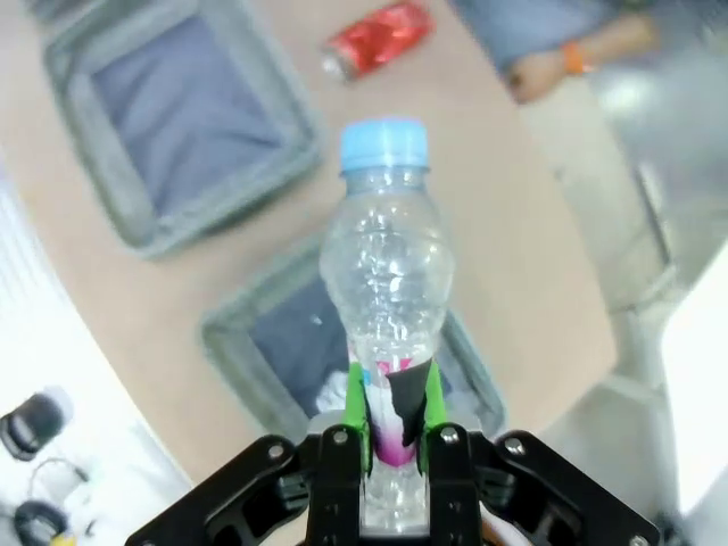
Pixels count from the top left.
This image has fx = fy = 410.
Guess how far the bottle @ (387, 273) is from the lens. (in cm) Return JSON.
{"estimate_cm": 13.0}
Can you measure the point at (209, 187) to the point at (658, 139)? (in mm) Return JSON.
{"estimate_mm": 2012}
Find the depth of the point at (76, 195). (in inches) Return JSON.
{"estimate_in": 15.6}
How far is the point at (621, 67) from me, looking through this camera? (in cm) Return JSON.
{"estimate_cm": 148.9}
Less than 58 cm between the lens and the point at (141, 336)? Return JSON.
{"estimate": true}
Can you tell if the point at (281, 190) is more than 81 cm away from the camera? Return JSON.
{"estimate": false}
